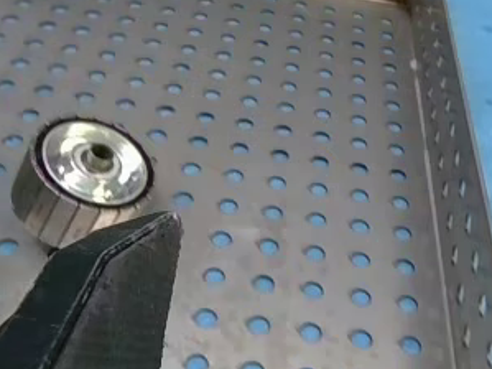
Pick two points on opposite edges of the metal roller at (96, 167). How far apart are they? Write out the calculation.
Actual size ~ 3.8 cm
Edges: (13, 204), (141, 148)
Apparent size = sqrt((141 - 13)**2 + (204 - 148)**2) = 140 px
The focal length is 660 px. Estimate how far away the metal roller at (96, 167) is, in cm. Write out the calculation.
Depth = focal length * actual size / apparent size = 660 * 3.8 / 140 = 17.9 cm
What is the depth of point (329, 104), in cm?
26.7
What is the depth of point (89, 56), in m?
0.26
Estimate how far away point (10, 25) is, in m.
0.26
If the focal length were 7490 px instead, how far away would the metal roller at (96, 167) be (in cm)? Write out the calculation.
Depth = focal length * actual size / apparent size = 7490 * 3.8 / 140 = 203.3 cm
